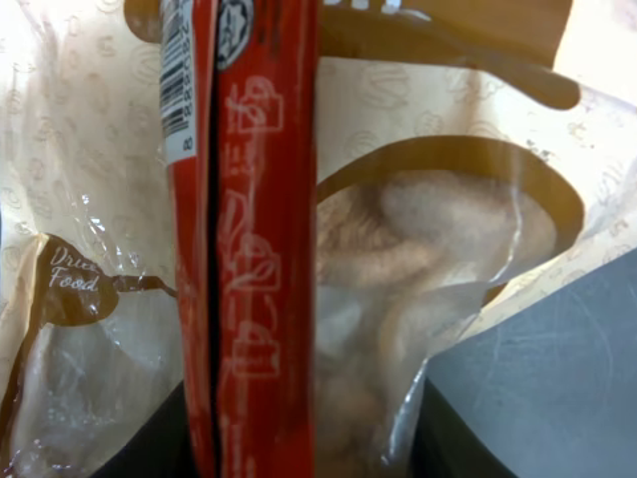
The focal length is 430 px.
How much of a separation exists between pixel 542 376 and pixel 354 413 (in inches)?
1.96

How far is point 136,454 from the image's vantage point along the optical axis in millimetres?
60

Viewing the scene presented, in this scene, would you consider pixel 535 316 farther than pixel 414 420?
Yes

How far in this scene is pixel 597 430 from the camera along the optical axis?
0.326ft

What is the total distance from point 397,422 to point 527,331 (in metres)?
0.04

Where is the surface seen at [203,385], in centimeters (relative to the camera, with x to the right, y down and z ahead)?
(-1.7, 2.2, 6.3)

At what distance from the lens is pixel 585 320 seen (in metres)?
0.10

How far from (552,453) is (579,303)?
34 millimetres

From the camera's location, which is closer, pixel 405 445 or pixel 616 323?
pixel 405 445

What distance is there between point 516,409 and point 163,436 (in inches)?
3.01

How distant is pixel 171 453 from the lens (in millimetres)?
60

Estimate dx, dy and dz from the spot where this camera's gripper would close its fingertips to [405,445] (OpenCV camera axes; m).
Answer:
(0.019, -0.003, -0.029)

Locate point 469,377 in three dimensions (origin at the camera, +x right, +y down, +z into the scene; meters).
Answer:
(0.034, 0.032, 0.099)

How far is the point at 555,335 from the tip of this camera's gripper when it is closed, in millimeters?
60

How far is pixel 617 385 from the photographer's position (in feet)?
0.32

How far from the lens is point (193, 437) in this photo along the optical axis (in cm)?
6.5

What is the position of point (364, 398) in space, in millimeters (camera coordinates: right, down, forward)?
(8, 29, 78)

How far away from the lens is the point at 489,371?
10.0cm

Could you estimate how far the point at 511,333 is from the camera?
0.10 m

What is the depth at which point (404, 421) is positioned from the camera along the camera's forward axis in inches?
2.79

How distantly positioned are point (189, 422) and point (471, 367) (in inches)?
2.52

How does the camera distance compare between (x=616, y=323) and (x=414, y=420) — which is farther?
(x=616, y=323)

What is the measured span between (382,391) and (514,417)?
41mm
